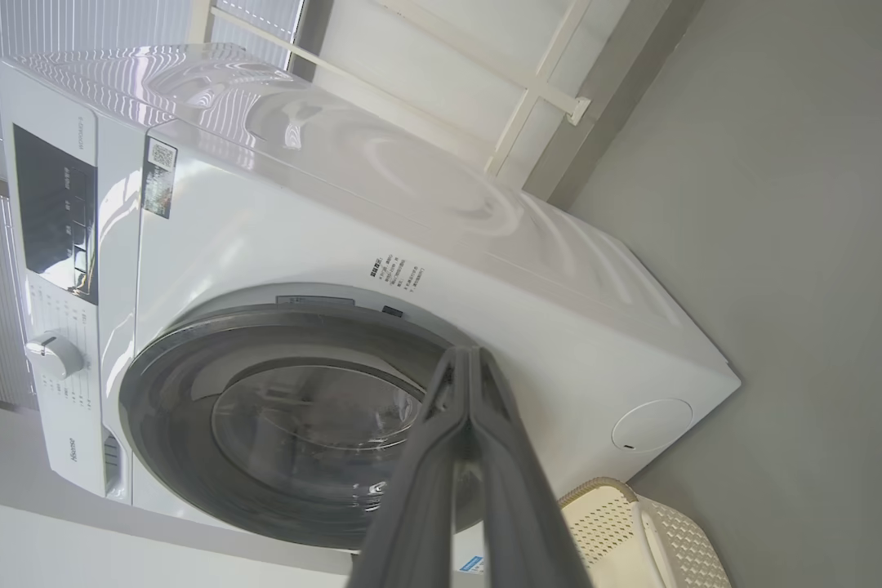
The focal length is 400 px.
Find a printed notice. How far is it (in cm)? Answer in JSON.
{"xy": [394, 270], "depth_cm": 37.6}
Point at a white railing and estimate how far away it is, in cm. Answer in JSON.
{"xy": [532, 80], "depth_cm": 98.8}
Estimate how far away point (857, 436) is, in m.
0.37
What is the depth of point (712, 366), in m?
0.47
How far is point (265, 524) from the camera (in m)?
0.56
